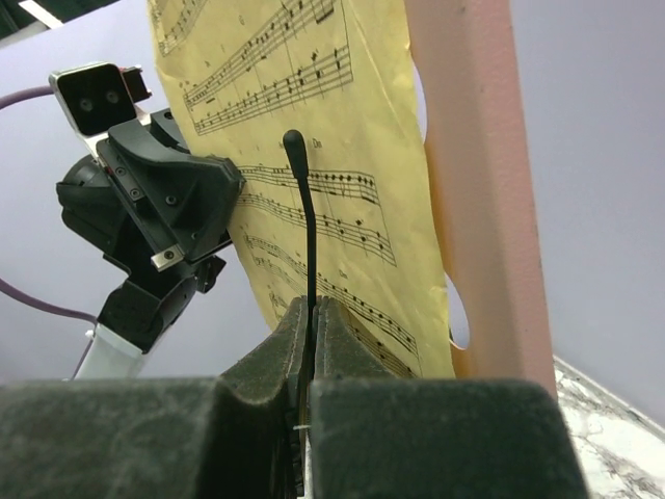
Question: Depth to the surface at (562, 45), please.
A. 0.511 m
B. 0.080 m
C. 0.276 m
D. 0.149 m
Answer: A. 0.511 m

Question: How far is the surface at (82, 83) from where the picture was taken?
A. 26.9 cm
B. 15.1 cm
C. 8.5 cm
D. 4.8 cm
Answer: A. 26.9 cm

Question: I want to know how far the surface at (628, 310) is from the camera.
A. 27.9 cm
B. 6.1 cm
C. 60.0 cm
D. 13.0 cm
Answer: C. 60.0 cm

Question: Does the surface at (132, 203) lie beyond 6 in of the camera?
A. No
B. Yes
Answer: B. Yes

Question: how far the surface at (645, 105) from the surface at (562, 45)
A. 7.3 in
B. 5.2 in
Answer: B. 5.2 in

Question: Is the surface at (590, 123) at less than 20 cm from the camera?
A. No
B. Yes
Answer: A. No

